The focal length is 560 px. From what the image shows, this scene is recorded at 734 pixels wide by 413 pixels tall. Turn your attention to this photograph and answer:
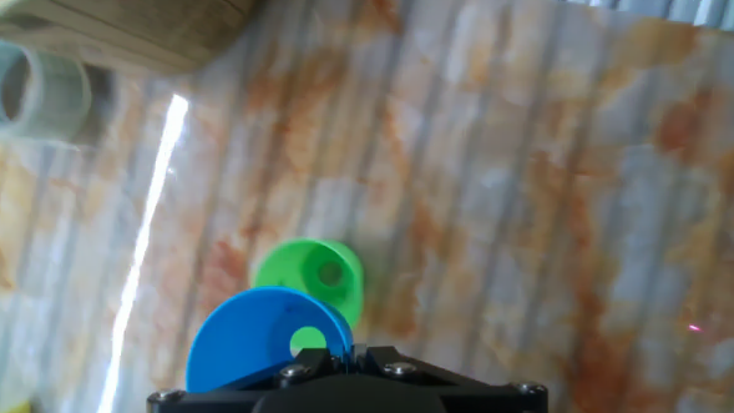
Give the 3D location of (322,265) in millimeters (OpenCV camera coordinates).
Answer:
(-37, 48, 465)

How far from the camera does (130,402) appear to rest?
497 mm

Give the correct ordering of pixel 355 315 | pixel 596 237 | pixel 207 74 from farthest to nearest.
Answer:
pixel 207 74 > pixel 596 237 > pixel 355 315

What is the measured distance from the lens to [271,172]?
0.475m

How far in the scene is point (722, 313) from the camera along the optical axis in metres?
0.437

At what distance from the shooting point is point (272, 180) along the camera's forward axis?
0.475 m

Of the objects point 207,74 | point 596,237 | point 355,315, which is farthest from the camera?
point 207,74

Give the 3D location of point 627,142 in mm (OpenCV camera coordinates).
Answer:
(202, -49, 441)

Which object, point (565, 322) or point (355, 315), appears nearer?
point (355, 315)

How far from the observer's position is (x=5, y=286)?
508mm

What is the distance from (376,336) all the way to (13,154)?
1.189 ft

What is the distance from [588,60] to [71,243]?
463 mm

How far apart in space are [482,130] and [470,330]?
16.2cm

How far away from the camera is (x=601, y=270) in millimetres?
446

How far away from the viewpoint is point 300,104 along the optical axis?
0.470 metres

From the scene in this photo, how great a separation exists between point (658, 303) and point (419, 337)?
7.36 inches

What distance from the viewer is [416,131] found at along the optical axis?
46.0 cm

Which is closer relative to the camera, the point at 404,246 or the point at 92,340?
the point at 404,246

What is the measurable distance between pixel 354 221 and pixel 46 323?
0.294 m

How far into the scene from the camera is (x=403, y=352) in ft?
1.532

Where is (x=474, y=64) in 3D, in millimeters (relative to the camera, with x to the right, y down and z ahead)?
(86, -114, 453)

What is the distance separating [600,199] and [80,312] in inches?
17.80
